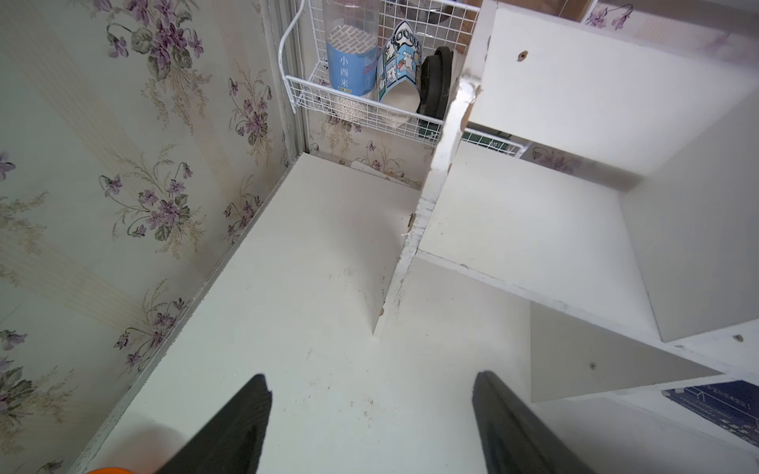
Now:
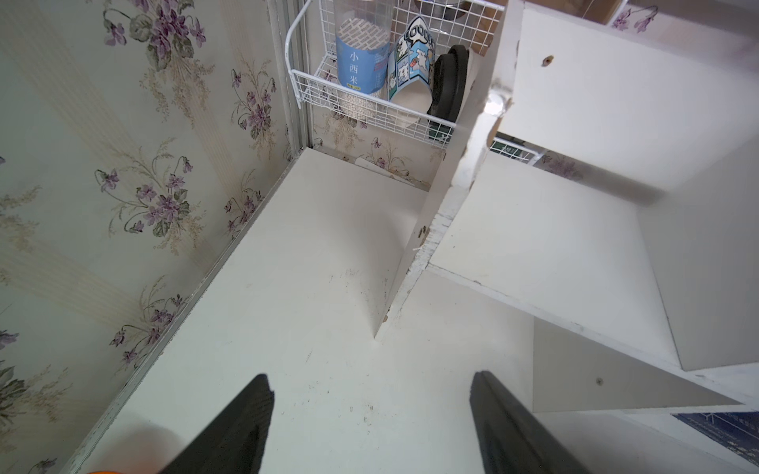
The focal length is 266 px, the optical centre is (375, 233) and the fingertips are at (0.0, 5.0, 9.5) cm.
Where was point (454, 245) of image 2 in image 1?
[442, 232]
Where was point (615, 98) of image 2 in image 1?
[588, 88]
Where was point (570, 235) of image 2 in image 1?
[555, 220]
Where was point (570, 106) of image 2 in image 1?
[546, 97]
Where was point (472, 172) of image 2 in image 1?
[449, 156]
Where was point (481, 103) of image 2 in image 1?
[454, 92]
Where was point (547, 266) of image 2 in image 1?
[532, 249]
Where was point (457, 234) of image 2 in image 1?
[444, 222]
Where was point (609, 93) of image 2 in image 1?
[582, 83]
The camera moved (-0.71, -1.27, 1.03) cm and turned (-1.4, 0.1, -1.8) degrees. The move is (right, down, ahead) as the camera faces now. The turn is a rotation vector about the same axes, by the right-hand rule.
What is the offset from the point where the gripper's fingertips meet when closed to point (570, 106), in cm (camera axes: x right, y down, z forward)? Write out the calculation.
Match in image 1: (546, 97)
Lens distortion: small
Corrected for the turn = (546, 97) rotated by (1.4, -0.1, 1.8) degrees = (552, 94)
Parallax in x = 552 - 570 = -18 px
Pixels from centre = 552 - 375 = 177 px
Depth = (focal length * move right - pixels from centre * move ahead) / parallax = (266 * (-0.71) - 177 * 1.03) / (-18) = (-188.86 - 182.31) / (-18) = -371.17 / (-18) = 20.6 cm
Right of the camera ~ 15.2 cm
Down from the camera ~ -9.3 cm
Offset = (right, down, depth) - fingertips = (15.2, -9.3, 20.6) - (0.0, 5.0, 9.5) = (15.2, -14.3, 11.1) cm
Is that point where the fingertips would close? no
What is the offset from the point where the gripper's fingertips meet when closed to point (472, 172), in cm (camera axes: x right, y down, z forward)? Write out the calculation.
Match in image 1: (449, 156)
Lens distortion: small, but non-square pixels can throw off triangulation
Depth ~ 13.2 cm
Right of the camera ~ 4.8 cm
Down from the camera ~ -2.8 cm
Offset = (right, down, depth) - fingertips = (4.8, -2.8, 13.2) - (0.0, 5.0, 9.5) = (4.8, -7.8, 3.7) cm
Is that point where the fingertips would close? no
